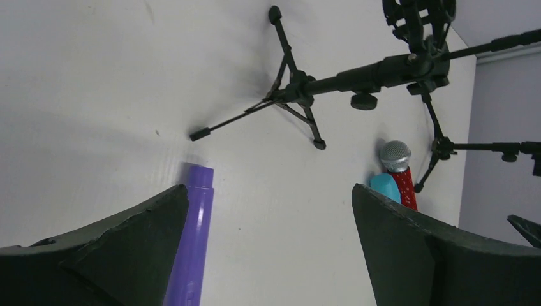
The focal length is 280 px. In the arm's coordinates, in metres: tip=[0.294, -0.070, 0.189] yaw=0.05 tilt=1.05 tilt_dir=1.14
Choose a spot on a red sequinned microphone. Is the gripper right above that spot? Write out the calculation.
Red sequinned microphone: at (395, 153)
Going straight down, the gripper lands at: (170, 173)
Error right in the picture ≈ 0.364 m
Error up in the picture ≈ 0.023 m
Picture right, in the arm's axes = (cos(yaw), sin(yaw)) = (cos(0.05), sin(0.05)) = (0.999, 0.050)
Picture up, in the arm's axes = (-sin(yaw), cos(yaw)) = (-0.050, 0.999)
Move = error right × picture right + error up × picture up = 0.364 × (0.999, 0.050) + 0.023 × (-0.050, 0.999) = (0.362, 0.041) m
Target = tip + move = (0.294, -0.070) + (0.362, 0.041) = (0.656, -0.029) m
Distance to move = √(0.362² + 0.041²) = 0.364 m
Lined up (within 0.02 m)? 0.364 ≥ 0.02, so no
